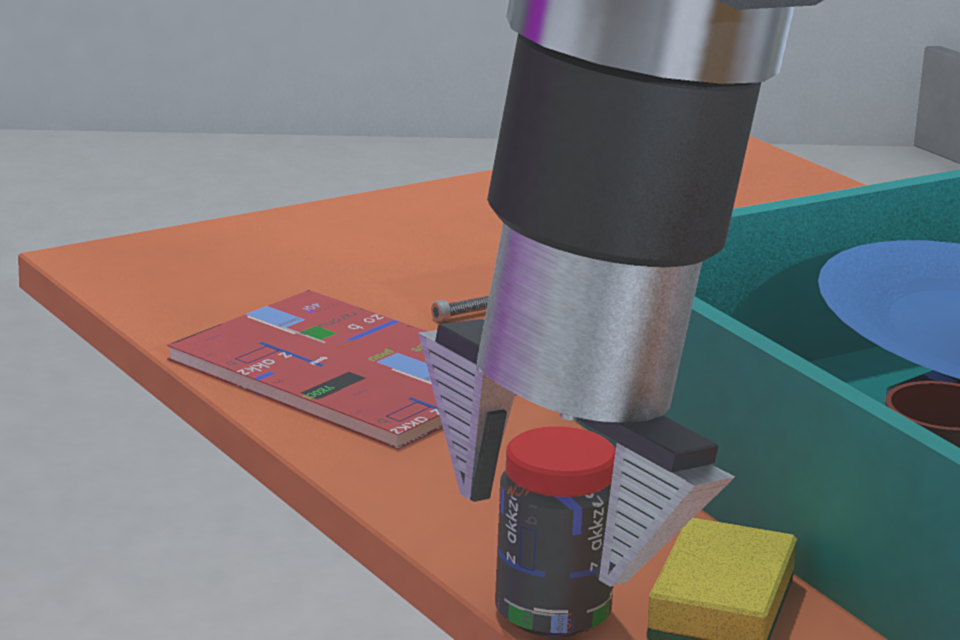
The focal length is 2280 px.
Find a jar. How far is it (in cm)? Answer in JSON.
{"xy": [553, 531], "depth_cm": 118.0}
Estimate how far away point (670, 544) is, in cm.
131.3
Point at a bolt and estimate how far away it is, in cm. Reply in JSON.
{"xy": [457, 308], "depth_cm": 161.2}
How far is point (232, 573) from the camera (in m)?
2.88
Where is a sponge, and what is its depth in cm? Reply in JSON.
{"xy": [721, 583], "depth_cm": 121.3}
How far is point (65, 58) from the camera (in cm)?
448.7
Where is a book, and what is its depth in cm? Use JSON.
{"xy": [324, 365], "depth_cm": 150.7}
